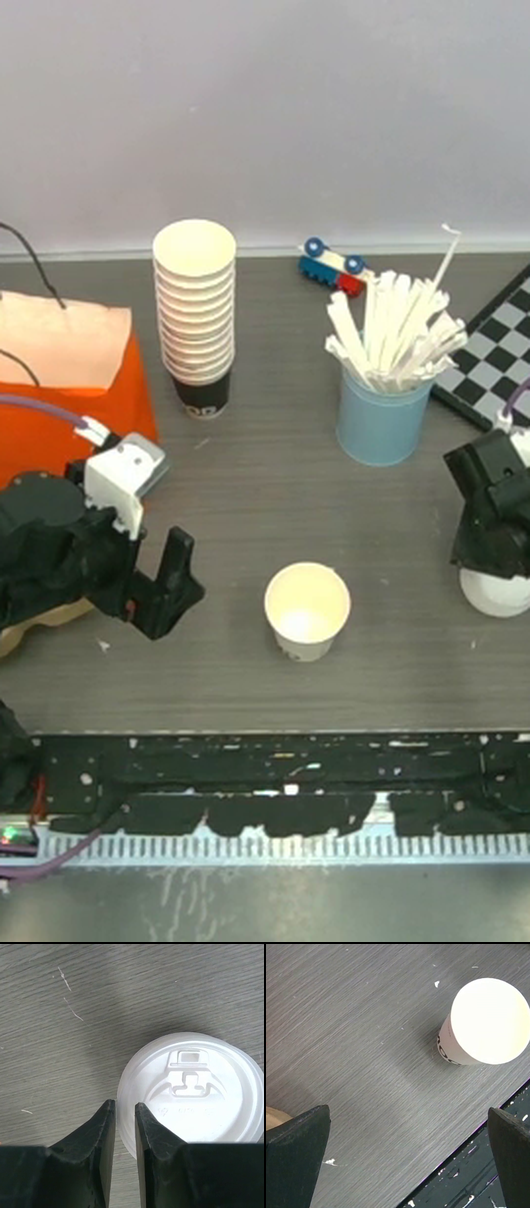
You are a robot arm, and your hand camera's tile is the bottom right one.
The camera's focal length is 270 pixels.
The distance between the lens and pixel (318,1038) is 35.6 centimeters.
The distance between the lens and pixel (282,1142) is 9.7 centimeters.
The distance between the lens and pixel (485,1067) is 37.6 centimeters.
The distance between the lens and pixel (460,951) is 38.9 centimeters.
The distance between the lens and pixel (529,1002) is 39.3 centimeters.
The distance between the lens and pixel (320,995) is 36.1 centimeters.
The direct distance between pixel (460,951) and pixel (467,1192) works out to 34.1 centimeters.
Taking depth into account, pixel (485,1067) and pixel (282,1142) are 32.7 centimeters apart.
